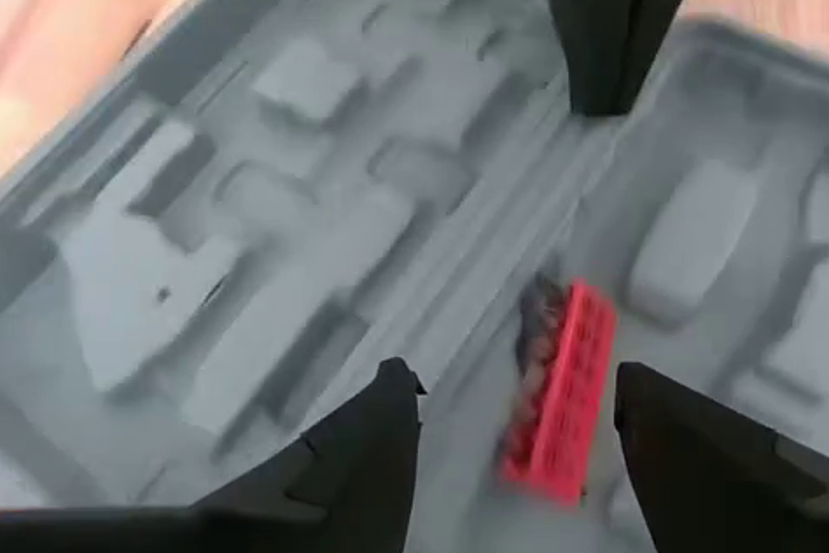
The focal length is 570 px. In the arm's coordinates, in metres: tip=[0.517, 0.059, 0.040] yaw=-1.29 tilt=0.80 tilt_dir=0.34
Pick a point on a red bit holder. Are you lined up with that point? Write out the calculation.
Red bit holder: at (560, 391)
Spot straight below the gripper: (522, 422)
Offset right in the image ≈ 0.009 m
Offset up in the image ≈ 0.007 m
Image right, in the arm's axes = (cos(yaw), sin(yaw)) = (cos(-1.29), sin(-1.29)) = (0.277, -0.961)
Image up, in the arm's axes = (-sin(yaw), cos(yaw)) = (0.961, 0.277)
Move = offset right × image right + offset up × image up = 0.009 × (0.277, -0.961) + 0.007 × (0.961, 0.277) = (0.009, -0.007) m
New position = tip + move = (0.517, 0.059) + (0.009, -0.007) = (0.526, 0.052) m
Length of the move = √(0.009² + (-0.007)²) = 0.011 m
Lined up (within 0.02 m)? 0.011 < 0.02, so yes
